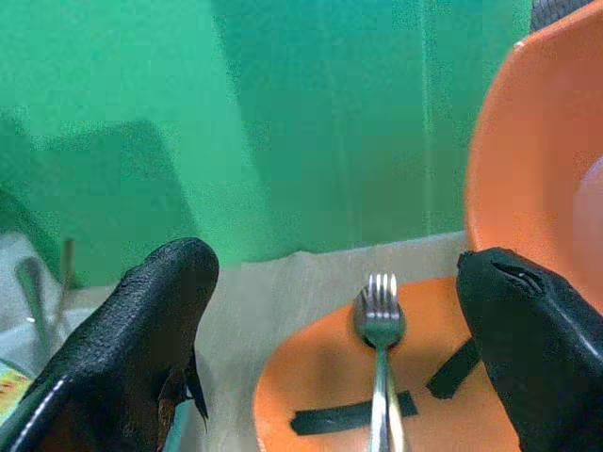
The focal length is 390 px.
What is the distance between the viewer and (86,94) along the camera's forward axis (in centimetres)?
35.0

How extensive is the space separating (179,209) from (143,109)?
0.104m

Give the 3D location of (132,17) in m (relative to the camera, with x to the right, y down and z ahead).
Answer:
(-0.146, -0.176, 0.318)

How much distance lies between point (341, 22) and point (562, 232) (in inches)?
9.13

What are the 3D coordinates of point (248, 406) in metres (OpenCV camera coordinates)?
(-0.042, 0.127, 0.274)

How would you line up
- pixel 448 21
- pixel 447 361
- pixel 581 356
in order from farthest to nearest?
pixel 448 21 → pixel 447 361 → pixel 581 356

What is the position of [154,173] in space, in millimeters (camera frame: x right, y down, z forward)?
(-154, -54, 385)

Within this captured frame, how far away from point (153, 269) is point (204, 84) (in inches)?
12.03

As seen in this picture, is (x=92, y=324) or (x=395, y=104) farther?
(x=395, y=104)

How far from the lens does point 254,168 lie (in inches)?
14.91

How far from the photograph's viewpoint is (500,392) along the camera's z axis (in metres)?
0.082

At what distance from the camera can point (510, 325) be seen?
7.7 centimetres

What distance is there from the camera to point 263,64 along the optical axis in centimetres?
33.4

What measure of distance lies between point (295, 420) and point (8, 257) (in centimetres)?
32.9

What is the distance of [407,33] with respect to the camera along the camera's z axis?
1.042 feet

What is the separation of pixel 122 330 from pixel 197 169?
0.337 m

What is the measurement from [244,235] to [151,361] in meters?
0.352

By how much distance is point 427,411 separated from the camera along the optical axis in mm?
231

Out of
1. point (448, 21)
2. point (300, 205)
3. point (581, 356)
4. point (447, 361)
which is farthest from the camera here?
point (300, 205)

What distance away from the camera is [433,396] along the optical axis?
237 millimetres

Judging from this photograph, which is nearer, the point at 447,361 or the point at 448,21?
the point at 447,361

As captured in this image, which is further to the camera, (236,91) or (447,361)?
(236,91)

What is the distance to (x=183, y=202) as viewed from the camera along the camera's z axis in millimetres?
399
